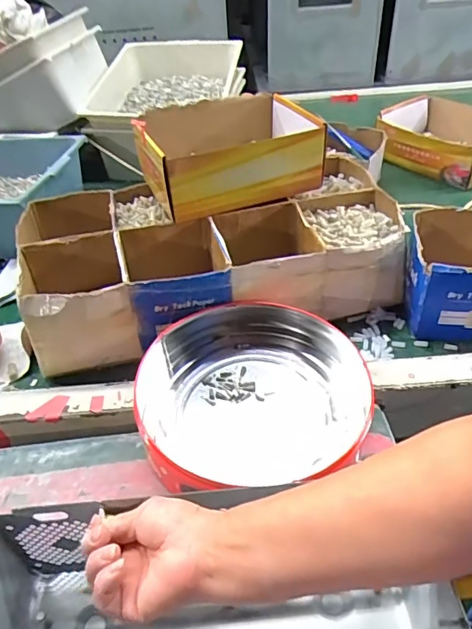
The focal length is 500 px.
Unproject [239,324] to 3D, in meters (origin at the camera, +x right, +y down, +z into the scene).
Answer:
(0.005, 0.013, 0.661)

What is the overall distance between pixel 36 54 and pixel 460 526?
98.7 centimetres

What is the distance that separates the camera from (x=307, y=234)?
0.652 m

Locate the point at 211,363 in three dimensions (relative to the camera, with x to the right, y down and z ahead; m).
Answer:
(-0.030, 0.060, 0.613)

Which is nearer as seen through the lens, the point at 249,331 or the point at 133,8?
the point at 249,331

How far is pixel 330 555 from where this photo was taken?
282mm

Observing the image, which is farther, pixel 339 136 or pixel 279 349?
pixel 339 136

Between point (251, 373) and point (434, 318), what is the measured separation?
24.1 centimetres

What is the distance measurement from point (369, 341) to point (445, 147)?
470mm

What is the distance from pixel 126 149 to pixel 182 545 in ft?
2.856

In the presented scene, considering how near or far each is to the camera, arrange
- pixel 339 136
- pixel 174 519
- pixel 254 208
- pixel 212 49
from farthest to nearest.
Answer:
pixel 212 49, pixel 339 136, pixel 254 208, pixel 174 519

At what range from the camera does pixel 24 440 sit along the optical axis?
0.592m

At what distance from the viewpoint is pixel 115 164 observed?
3.352ft

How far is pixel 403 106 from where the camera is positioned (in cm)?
105.4

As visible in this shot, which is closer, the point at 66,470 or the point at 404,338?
the point at 66,470

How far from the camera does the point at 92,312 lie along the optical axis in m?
0.571

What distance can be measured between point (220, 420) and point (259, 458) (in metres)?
0.062

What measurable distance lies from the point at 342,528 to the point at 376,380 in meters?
0.330

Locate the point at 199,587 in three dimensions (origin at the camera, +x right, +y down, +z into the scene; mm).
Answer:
(-22, 165, 299)

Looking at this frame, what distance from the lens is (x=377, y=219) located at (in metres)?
0.680

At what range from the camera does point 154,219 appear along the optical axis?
0.714 metres

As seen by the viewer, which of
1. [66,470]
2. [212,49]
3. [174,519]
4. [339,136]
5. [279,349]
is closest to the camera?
[174,519]

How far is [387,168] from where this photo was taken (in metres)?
1.043
